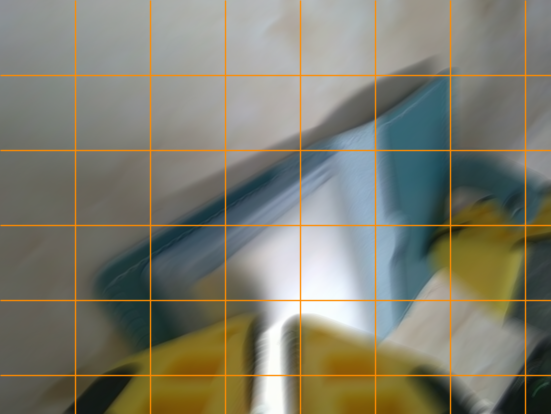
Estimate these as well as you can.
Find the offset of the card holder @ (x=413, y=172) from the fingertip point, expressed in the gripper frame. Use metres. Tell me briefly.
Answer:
0.058 m right, 0.025 m up and 0.063 m forward.
